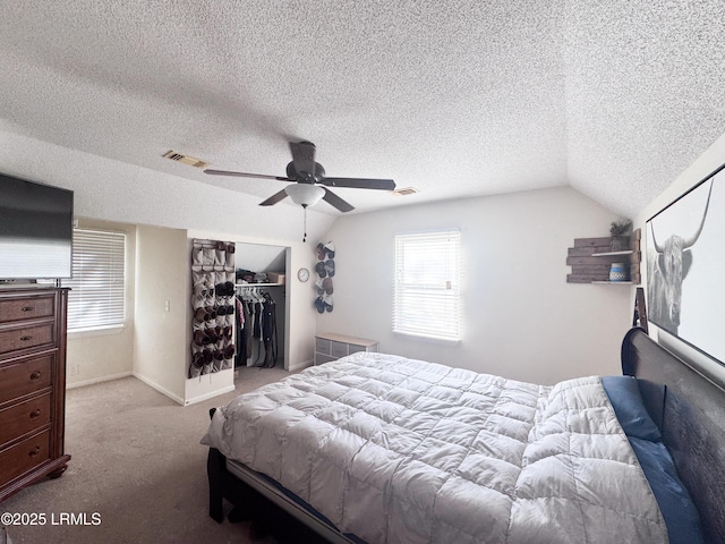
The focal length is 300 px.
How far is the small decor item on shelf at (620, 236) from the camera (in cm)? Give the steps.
Edge pixels: (620, 219), (620, 250)
Real size ≈ 27.5 cm
Size in the image = 250 - 219 = 31 px
Depth = focal length × real size / size in the image = 300 × 27.5 / 31 = 266.1 cm
